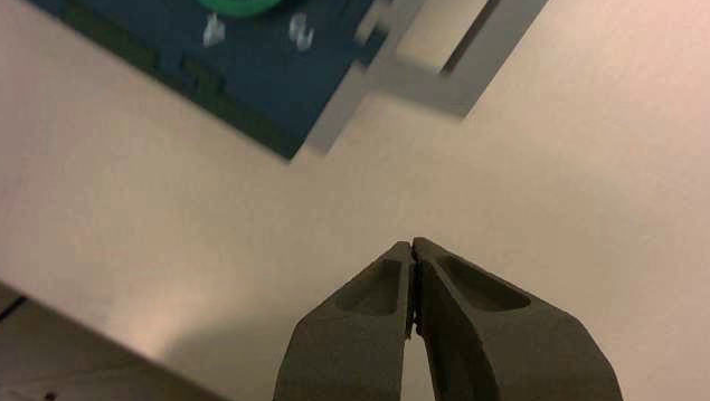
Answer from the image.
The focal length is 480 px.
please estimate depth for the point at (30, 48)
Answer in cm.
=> 26.9 cm
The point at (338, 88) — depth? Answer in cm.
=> 17.4 cm
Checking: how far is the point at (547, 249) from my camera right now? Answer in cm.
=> 28.6 cm
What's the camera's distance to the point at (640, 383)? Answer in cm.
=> 31.1 cm
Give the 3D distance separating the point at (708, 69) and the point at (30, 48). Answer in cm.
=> 37.7 cm
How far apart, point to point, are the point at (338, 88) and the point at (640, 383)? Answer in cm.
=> 29.0 cm
